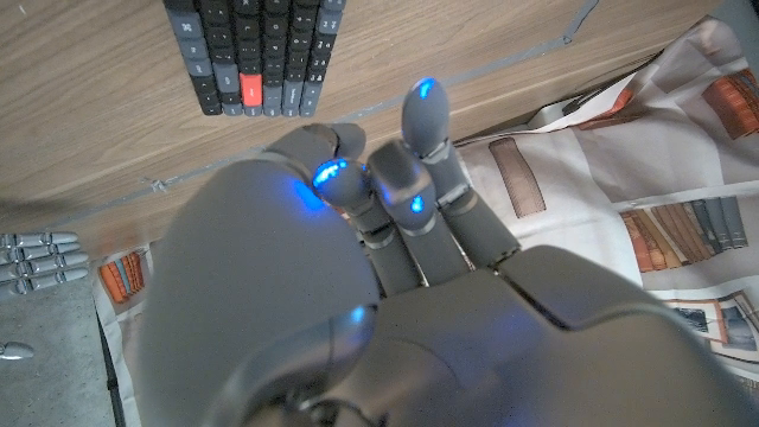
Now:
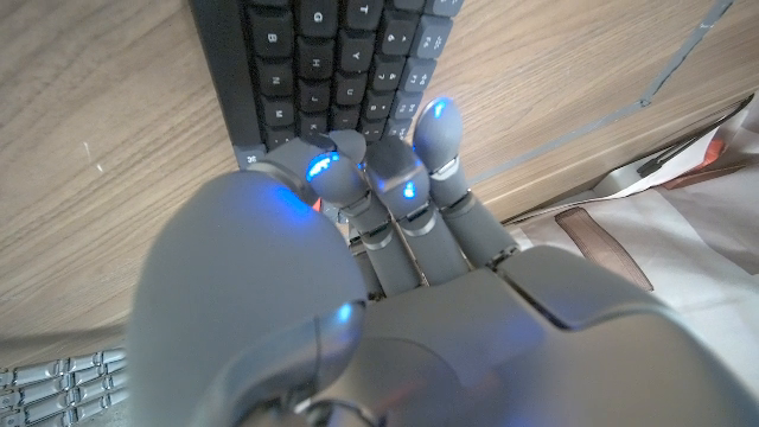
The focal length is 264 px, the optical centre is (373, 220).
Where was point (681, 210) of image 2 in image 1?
[584, 148]
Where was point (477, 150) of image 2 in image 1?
[415, 61]
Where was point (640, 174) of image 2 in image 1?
[564, 113]
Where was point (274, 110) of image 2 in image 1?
out of view
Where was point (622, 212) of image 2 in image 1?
[541, 146]
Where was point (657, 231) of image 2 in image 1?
[562, 164]
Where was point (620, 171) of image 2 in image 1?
[550, 108]
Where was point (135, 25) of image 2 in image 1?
out of view
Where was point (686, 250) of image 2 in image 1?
[576, 181]
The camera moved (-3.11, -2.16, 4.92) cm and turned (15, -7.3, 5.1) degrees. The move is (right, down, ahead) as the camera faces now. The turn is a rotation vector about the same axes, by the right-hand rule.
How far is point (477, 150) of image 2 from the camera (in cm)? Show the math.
Match in image 1: (415, 61)
Lens distortion: small, but non-square pixels can throw off triangulation
Depth by eye ≈ 27.4 cm
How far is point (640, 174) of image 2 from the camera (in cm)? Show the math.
Match in image 1: (564, 113)
Lens distortion: small, but non-square pixels can throw off triangulation
Depth by eye ≈ 44.0 cm
